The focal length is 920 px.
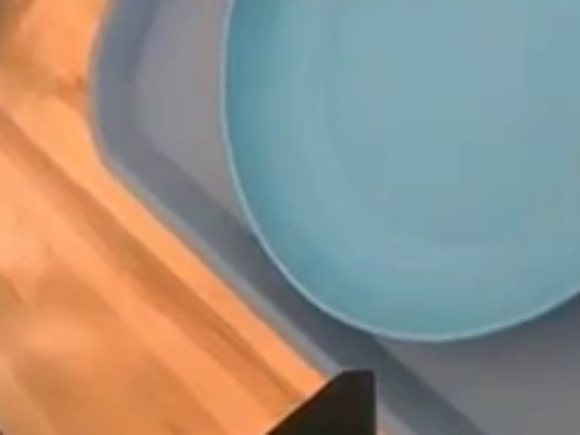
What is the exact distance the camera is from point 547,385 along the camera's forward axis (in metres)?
0.332

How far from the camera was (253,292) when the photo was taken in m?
0.430

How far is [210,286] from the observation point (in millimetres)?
486

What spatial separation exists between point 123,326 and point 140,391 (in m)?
0.041

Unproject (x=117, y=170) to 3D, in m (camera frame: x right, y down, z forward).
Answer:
(-0.094, -0.026, 0.524)

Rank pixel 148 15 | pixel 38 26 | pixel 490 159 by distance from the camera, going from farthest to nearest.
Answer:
pixel 38 26
pixel 148 15
pixel 490 159

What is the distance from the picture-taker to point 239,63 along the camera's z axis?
44.1cm

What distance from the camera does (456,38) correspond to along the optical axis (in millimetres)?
376

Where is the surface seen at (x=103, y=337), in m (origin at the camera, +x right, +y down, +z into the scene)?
(-0.109, 0.071, 0.555)

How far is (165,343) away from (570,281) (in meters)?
0.267

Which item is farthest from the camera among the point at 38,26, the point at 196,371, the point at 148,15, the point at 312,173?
the point at 38,26

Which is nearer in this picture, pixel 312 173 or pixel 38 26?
pixel 312 173

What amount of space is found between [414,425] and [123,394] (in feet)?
0.752

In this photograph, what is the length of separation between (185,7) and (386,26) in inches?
6.31

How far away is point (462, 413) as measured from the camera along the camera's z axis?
0.359 metres

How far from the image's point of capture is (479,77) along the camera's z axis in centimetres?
36.5

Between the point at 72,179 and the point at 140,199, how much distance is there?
0.347 feet

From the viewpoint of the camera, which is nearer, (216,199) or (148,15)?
(216,199)

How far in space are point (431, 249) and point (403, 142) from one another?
5.1cm

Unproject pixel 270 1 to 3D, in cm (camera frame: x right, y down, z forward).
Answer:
(-0.8, -10.2, 44.2)

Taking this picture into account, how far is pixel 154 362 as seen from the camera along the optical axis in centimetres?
51.4

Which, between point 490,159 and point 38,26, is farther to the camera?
point 38,26

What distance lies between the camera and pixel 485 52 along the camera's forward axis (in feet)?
1.195
